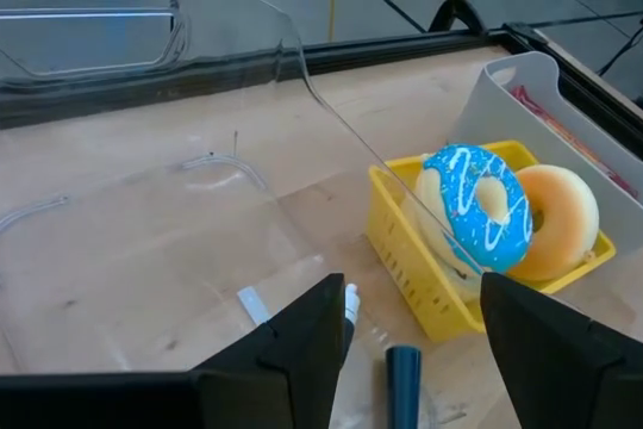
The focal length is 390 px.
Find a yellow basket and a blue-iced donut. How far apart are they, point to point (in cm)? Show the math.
Yellow basket: at (448, 316), depth ≈ 20.3 cm
Blue-iced donut: at (469, 191), depth ≈ 21.8 cm
Difference across the image ≈ 6.8 cm
Depth difference = 21.8 - 20.3 = 1.5 cm
Distance = √(difference across the image² + depth difference²) = √(6.8² + 1.5²) = 7.0 cm
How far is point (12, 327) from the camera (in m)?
0.170
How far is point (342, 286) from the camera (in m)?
0.097
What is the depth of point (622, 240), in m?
0.286
